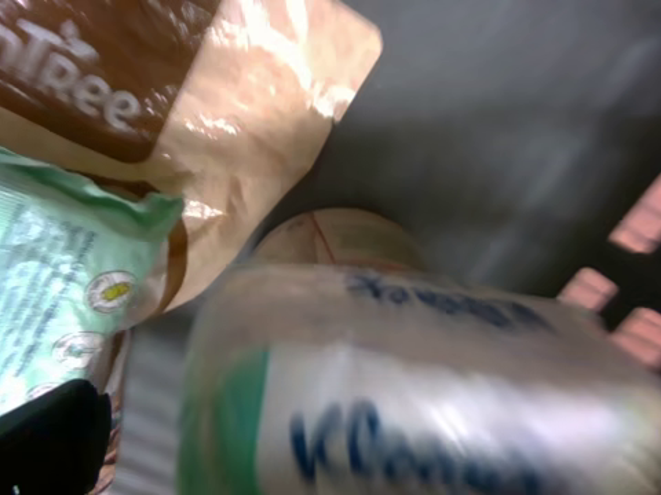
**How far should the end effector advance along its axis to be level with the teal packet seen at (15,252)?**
Approx. 2.1 cm.

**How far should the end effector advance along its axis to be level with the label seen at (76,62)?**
Approx. 4.7 cm.

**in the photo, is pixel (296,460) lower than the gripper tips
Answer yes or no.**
Yes.

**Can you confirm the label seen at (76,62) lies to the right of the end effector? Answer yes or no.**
No.

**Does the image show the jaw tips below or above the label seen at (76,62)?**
The jaw tips appear below the label seen at (76,62) in the image.

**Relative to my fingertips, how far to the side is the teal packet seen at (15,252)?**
Approximately 6.9 cm left.

